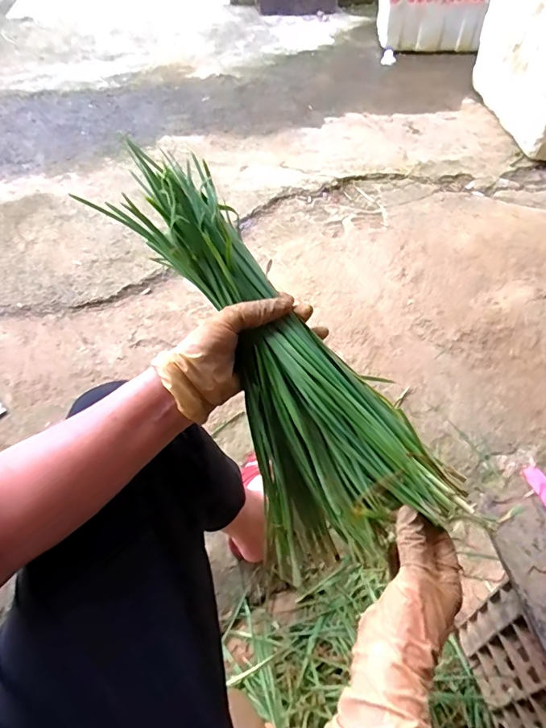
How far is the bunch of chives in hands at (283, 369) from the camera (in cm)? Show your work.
Edges: (133, 144), (364, 561)
Real size ≈ 40.6 cm
Size in pixels = √((364 − 133)² + (561 − 144)²) = 477 px
Focal length ≈ 470 px
Distance from the camera = focal length × real size ÷ size in pixels = 470 × 40.6 ÷ 477 = 40.0 cm
